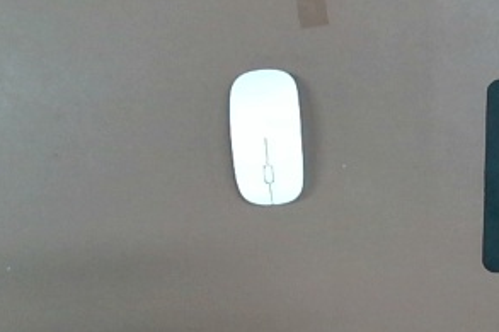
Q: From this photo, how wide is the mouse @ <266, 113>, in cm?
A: 5.6
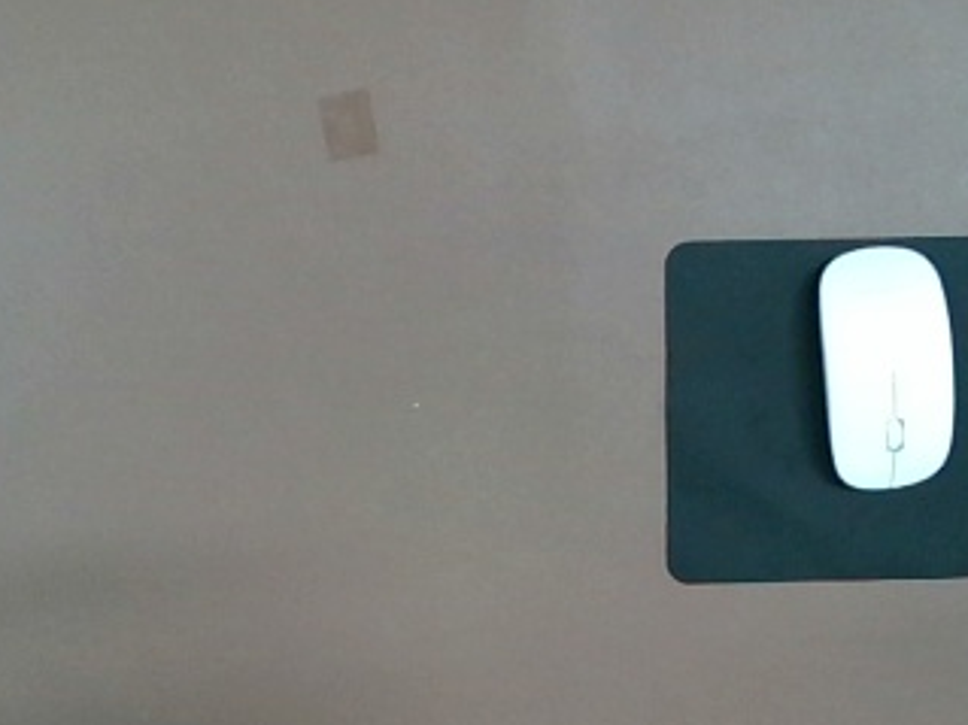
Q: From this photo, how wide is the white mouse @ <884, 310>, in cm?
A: 5.9
